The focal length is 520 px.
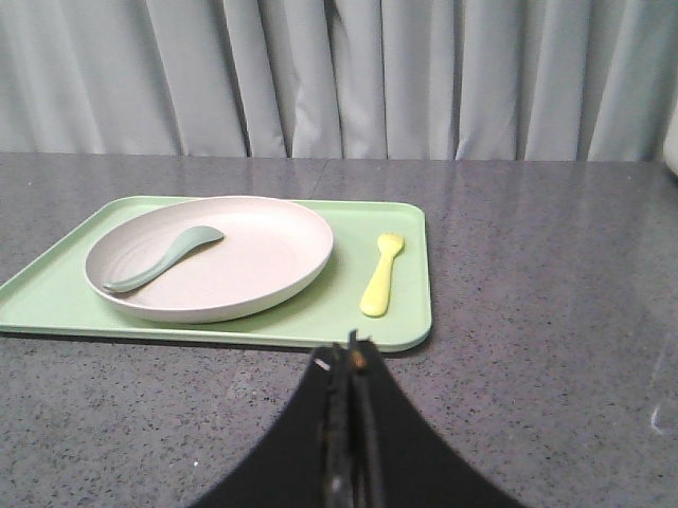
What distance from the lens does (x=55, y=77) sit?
2.682 feet

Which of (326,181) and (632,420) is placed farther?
(326,181)

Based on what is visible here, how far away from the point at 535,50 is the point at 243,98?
0.42 metres

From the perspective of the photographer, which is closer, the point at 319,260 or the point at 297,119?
the point at 319,260

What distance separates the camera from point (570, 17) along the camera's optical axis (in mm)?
668

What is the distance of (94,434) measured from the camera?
1.086 ft

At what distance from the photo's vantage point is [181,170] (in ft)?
2.55

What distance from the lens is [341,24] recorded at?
2.426 feet

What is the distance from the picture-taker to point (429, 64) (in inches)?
29.48

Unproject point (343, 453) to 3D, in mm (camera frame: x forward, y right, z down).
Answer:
(88, 1, 35)

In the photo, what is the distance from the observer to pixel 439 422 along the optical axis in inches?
13.03

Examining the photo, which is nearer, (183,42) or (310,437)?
(310,437)

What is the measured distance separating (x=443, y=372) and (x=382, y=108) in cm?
50.0

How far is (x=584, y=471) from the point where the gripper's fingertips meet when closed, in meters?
0.25

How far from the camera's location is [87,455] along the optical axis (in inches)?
12.44

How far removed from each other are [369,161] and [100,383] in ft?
1.73

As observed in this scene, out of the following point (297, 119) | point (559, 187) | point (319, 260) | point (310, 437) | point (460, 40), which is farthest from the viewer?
point (297, 119)

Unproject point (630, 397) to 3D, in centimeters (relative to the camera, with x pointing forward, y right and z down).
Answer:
(34.6, 19.4, 10.2)

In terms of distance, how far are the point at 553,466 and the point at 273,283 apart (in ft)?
0.88

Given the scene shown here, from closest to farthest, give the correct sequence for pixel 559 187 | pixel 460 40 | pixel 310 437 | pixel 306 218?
pixel 310 437
pixel 306 218
pixel 559 187
pixel 460 40

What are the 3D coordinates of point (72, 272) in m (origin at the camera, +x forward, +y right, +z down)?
(0.506, -0.253, 0.030)

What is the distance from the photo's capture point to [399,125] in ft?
2.58

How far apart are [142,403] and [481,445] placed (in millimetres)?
221

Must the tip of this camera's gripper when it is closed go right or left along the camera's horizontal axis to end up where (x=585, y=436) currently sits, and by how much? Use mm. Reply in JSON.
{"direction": "right", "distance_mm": 148}

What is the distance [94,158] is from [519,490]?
0.78m

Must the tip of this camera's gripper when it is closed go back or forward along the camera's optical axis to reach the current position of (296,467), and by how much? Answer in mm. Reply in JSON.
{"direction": "back", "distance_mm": 47}

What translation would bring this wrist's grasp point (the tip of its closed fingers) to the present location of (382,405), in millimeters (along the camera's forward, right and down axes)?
(-31, 5, -5)
